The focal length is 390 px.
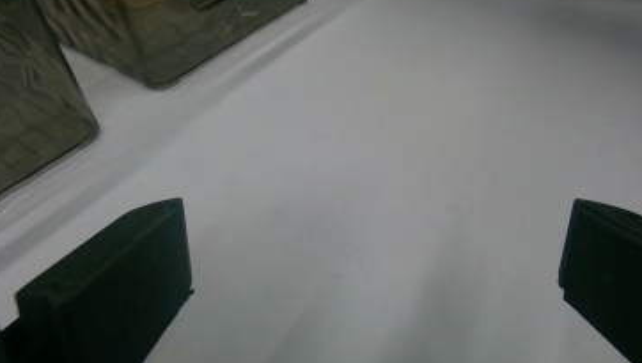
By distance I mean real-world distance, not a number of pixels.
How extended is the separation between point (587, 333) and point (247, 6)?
0.244 m

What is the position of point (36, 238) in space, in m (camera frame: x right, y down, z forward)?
(-0.111, 0.022, 0.154)

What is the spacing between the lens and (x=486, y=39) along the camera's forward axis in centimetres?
27.4

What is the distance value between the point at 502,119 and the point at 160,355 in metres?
0.202

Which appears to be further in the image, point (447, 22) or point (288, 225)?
point (447, 22)

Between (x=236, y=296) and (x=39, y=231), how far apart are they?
85mm

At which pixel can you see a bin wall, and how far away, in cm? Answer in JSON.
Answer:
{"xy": [23, 114], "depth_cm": 15.8}

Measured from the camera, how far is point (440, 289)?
0.479 ft

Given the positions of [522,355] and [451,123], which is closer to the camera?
[522,355]

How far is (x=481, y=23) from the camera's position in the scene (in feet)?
0.948

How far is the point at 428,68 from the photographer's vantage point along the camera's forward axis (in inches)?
9.68

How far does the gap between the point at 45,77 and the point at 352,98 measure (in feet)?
0.468

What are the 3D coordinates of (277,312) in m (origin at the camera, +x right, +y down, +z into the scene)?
(-0.015, 0.047, 0.138)

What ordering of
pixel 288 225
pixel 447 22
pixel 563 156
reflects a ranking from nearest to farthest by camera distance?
pixel 288 225 < pixel 563 156 < pixel 447 22

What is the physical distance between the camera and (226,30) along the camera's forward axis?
23.6 cm

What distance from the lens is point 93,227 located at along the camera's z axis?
6.24 inches

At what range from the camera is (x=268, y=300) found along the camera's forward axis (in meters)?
0.141

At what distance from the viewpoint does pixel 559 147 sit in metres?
0.202
